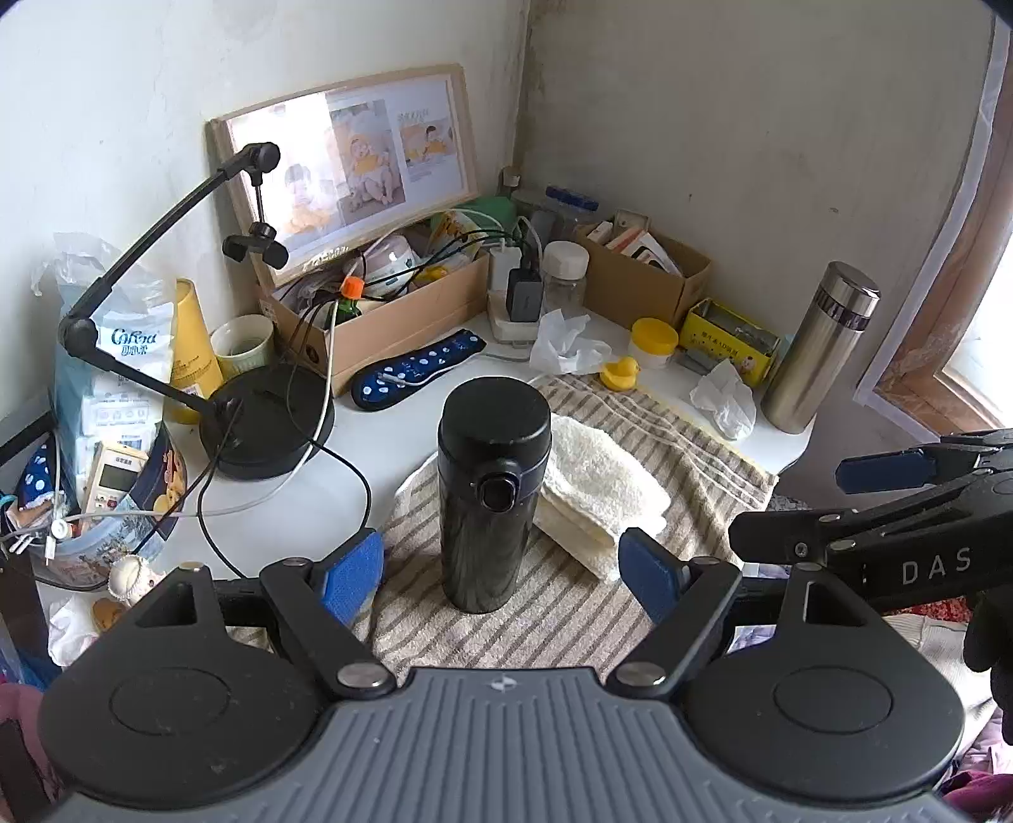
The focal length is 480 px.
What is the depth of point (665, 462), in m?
0.509
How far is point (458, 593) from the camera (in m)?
0.351
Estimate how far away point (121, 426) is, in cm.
32.3
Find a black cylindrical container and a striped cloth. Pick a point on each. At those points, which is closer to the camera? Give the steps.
Black cylindrical container: at (497, 421), depth ≈ 23.7 cm
Striped cloth: at (564, 618), depth ≈ 37.4 cm
Depths: 23.7 < 37.4
Closer: black cylindrical container
